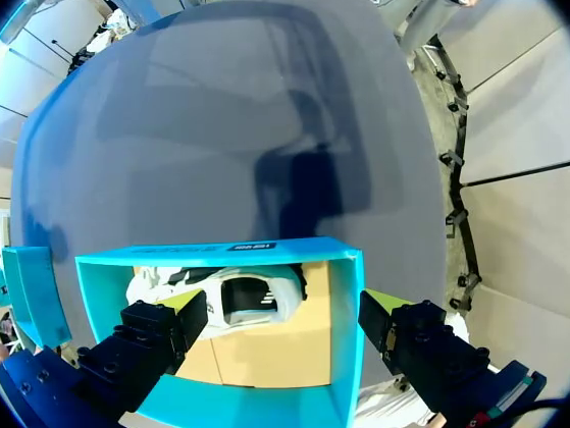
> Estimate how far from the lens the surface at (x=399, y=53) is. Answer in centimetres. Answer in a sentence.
The camera is 33.8 cm from the surface at (x=399, y=53).
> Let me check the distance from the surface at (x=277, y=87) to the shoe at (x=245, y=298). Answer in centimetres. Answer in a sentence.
It's about 35.2 cm.
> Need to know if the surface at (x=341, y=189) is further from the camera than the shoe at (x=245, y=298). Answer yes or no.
Yes.
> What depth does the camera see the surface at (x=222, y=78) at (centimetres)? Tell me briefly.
Estimated at 33.9 cm.
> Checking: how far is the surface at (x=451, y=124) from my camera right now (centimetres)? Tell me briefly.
Roughly 108.9 cm.
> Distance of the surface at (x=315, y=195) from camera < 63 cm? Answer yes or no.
Yes.
